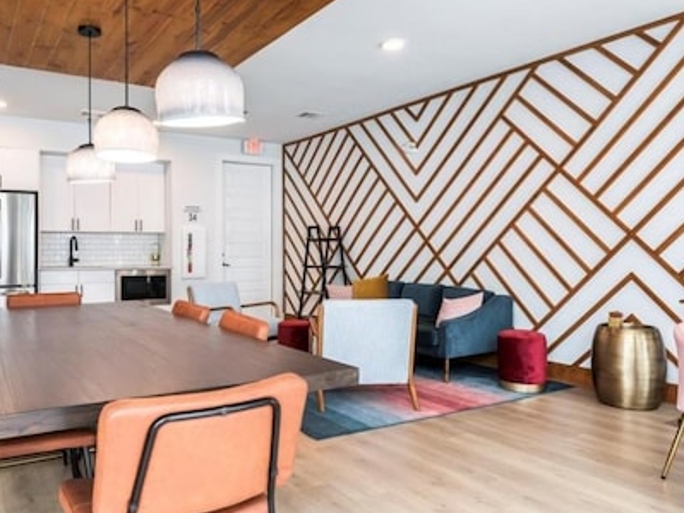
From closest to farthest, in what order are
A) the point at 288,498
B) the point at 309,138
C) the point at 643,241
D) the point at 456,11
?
the point at 288,498
the point at 456,11
the point at 643,241
the point at 309,138

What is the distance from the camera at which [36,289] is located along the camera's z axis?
17.7 feet

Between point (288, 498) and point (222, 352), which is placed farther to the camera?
point (288, 498)

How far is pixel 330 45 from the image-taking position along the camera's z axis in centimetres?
393

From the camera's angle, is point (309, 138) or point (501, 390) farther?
point (309, 138)

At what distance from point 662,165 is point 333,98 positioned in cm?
277

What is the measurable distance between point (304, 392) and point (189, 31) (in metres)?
2.64

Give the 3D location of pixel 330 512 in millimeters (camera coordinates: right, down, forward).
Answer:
(-61, 1028, 2317)

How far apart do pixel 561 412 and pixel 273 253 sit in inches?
182

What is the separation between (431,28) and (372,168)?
263cm

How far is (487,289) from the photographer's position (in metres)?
5.14

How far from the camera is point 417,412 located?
3.71 metres

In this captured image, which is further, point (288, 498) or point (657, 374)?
point (657, 374)

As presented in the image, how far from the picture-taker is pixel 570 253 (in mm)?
4500

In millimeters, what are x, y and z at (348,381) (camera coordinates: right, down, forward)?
(12, 357, 1632)

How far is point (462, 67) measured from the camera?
15.2 feet

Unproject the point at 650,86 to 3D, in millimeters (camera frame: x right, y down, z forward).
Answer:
(2063, -1162, 4014)

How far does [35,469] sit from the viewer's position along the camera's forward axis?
2.59 m

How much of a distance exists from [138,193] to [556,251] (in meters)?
4.63

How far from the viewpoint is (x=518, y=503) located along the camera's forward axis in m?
2.49

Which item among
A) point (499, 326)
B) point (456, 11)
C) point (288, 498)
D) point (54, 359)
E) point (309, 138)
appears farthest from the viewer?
point (309, 138)

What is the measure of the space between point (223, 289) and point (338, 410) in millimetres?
1542

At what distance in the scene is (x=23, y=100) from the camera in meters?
4.94
